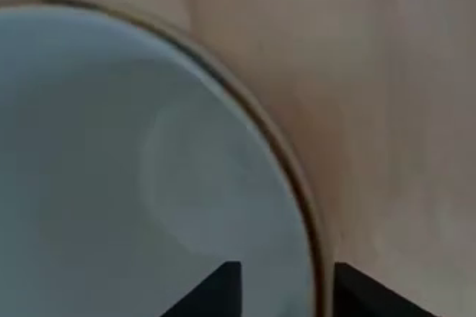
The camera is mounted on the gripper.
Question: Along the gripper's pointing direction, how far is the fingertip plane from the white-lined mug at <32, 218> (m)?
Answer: Approximately 0.034 m.

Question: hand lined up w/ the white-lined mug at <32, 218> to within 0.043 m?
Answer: No.

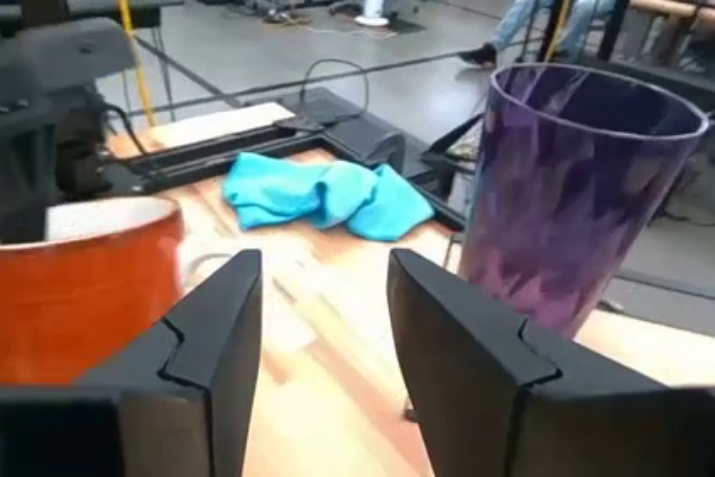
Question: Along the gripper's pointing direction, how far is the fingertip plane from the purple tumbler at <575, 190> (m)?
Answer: Approximately 0.122 m.

